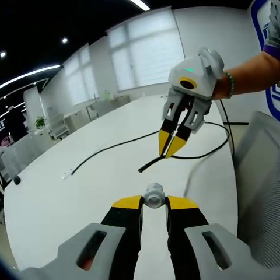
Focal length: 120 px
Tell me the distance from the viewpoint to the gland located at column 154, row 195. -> about 0.114 m
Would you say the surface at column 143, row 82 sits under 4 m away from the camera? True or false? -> true
